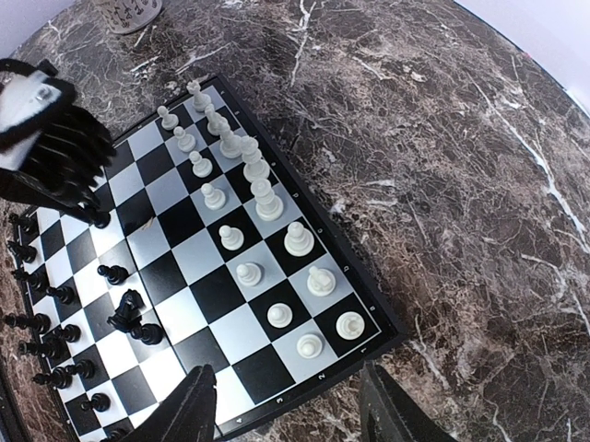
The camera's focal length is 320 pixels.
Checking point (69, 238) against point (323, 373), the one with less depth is point (323, 373).
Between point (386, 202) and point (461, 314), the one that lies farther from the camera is point (386, 202).
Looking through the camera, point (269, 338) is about 0.196 m away.
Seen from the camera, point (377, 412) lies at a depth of 0.078 m.
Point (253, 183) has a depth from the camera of 0.214 m.
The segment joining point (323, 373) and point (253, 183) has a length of 0.134 m.
